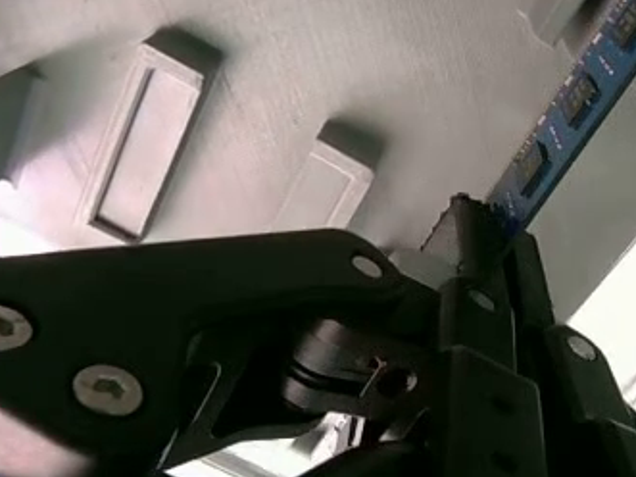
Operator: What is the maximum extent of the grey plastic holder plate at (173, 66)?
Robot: 5.8 centimetres
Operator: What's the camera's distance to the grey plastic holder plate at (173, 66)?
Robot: 18.2 centimetres
